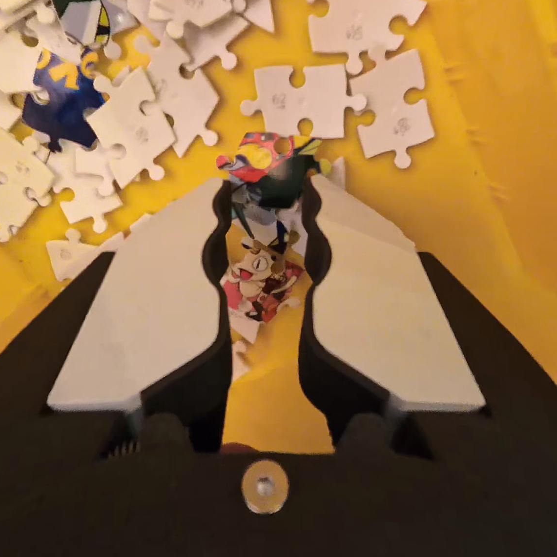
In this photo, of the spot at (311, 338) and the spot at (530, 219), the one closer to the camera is the spot at (311, 338).
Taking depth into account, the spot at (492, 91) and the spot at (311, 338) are 91 mm apart.
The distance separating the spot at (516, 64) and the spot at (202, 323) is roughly 98 mm.
